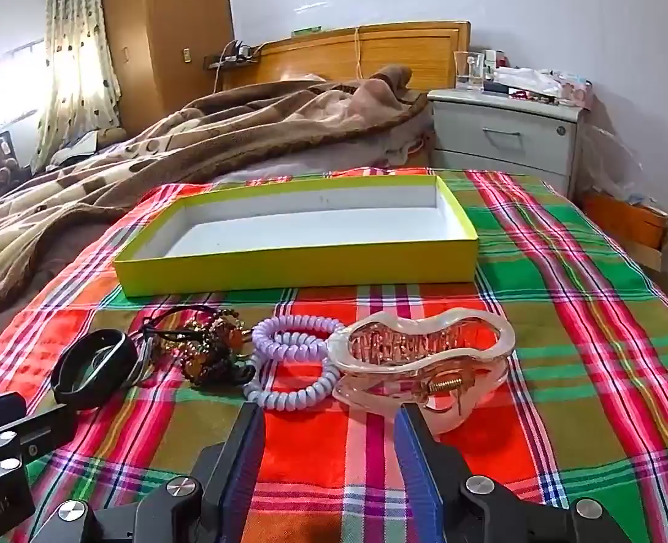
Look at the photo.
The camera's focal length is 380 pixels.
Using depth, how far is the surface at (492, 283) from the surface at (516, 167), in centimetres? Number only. 76.2
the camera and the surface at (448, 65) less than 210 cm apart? Yes.
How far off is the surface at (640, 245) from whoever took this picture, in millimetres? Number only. 872
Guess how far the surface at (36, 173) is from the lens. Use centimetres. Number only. 172.6
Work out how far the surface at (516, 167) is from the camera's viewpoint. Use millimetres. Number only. 869
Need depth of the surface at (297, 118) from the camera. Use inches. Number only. 45.3
